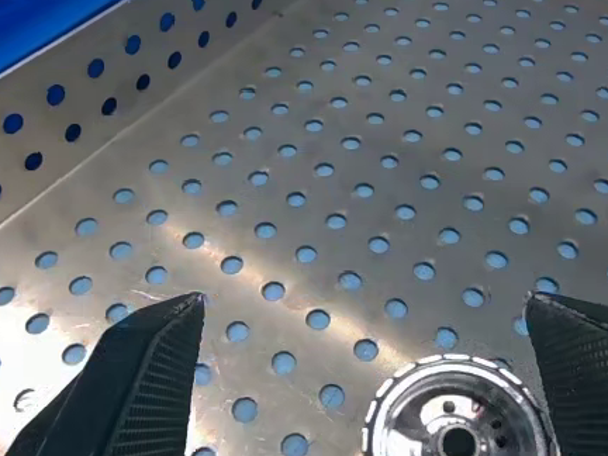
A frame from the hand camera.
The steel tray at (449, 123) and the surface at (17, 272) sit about 16 cm from each other.
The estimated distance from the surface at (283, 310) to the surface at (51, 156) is 10 cm.
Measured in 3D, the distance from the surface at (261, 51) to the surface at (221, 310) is 12 cm.
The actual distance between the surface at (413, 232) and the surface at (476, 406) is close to 6 cm.
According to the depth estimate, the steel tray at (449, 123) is 21 cm from the camera.
